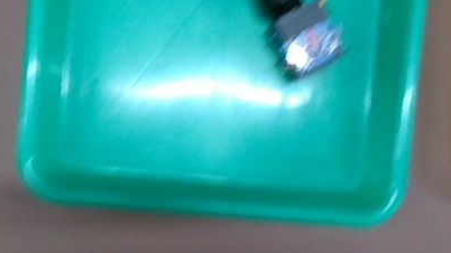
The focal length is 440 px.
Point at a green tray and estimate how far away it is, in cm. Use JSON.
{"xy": [113, 149], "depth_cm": 29.8}
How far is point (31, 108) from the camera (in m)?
0.271
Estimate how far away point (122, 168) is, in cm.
29.8
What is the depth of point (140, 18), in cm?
29.6
